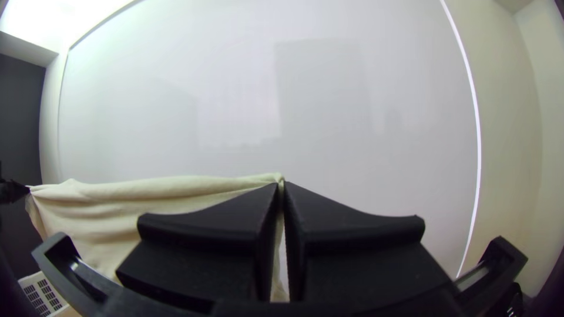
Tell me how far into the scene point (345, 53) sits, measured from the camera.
Approx. 16.1in
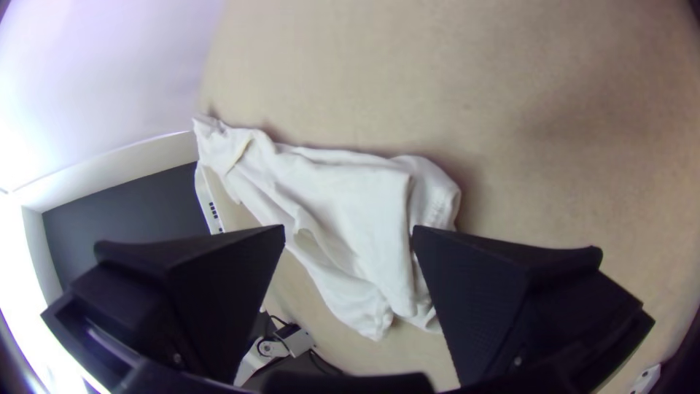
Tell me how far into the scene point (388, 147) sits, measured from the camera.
Approx. 7.3in
